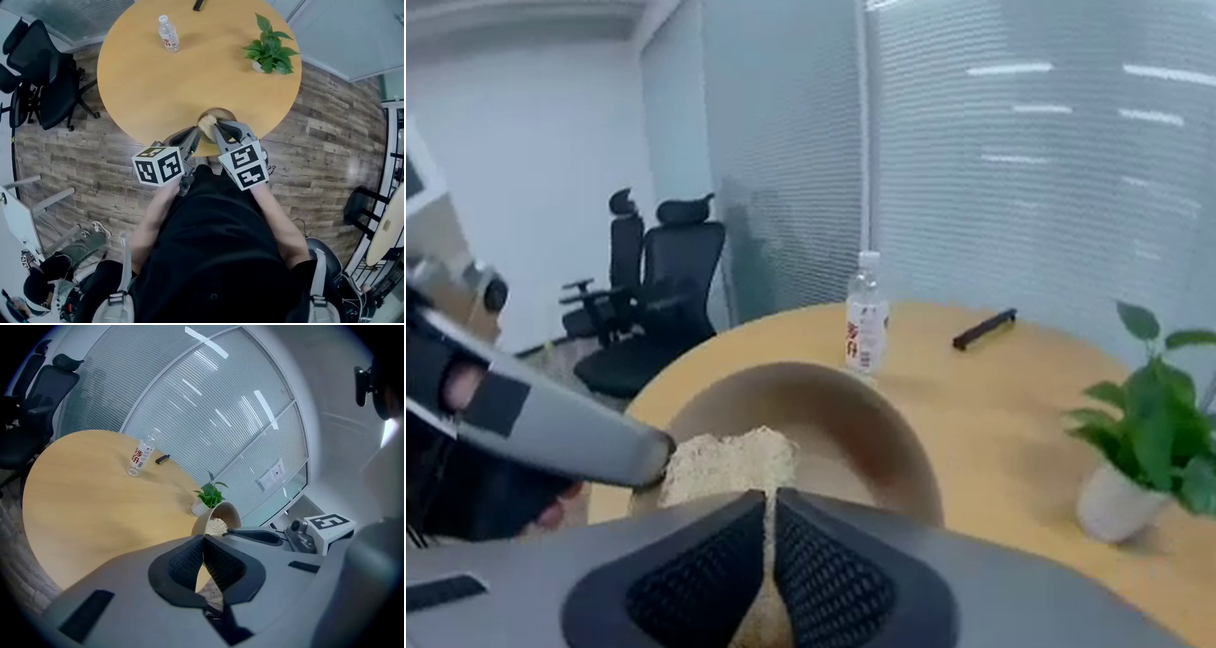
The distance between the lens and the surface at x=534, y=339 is 207.3 centimeters.
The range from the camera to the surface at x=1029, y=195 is 71.5 centimeters.
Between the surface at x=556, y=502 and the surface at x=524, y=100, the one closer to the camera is the surface at x=556, y=502.
